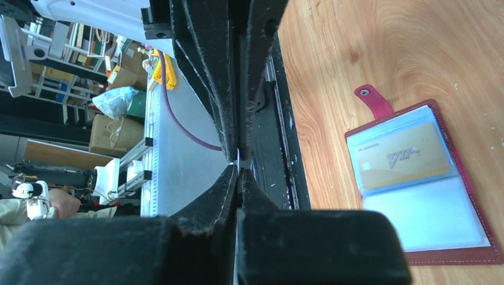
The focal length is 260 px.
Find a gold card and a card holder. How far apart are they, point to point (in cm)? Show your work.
Gold card: at (401, 157), depth: about 27.1 cm
Card holder: at (429, 205), depth: about 24.2 cm
Difference across the image: about 4.5 cm
Depth difference = 27.1 - 24.2 = 2.9 cm
Total distance = sqrt(difference across the image^2 + depth difference^2) = sqrt(4.5^2 + 2.9^2) = 5.4 cm
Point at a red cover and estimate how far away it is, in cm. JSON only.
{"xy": [475, 255], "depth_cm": 22.0}
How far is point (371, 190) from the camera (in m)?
0.288
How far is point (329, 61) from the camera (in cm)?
37.6
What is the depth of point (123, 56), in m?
3.098
